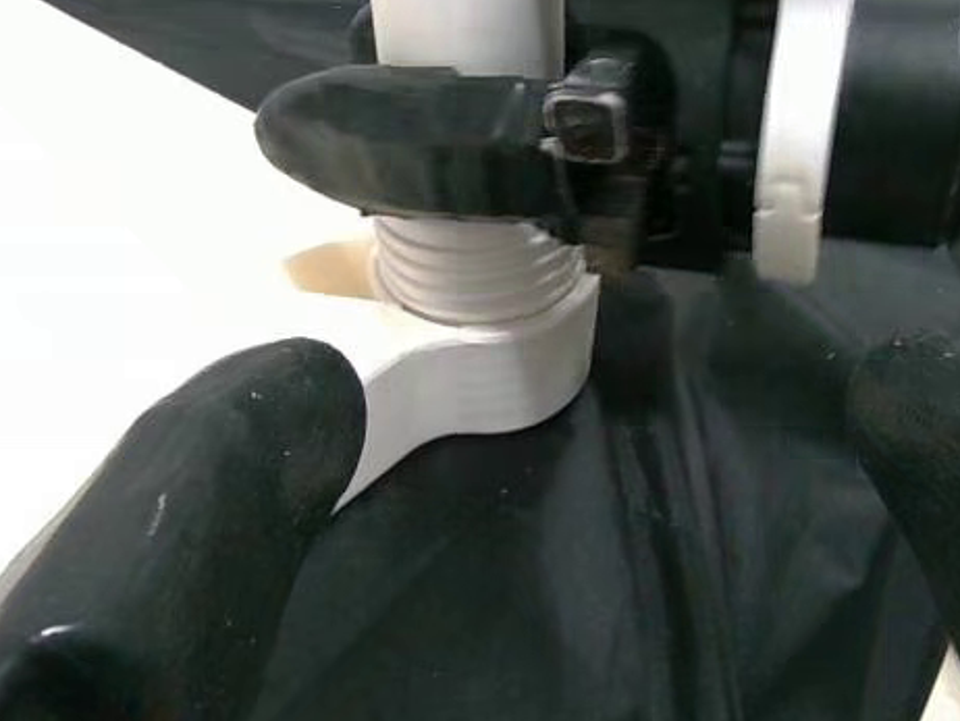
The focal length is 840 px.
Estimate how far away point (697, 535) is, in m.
0.189
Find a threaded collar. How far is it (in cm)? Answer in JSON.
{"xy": [472, 275], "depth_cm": 17.8}
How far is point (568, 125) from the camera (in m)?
0.121
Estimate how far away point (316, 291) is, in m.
0.203
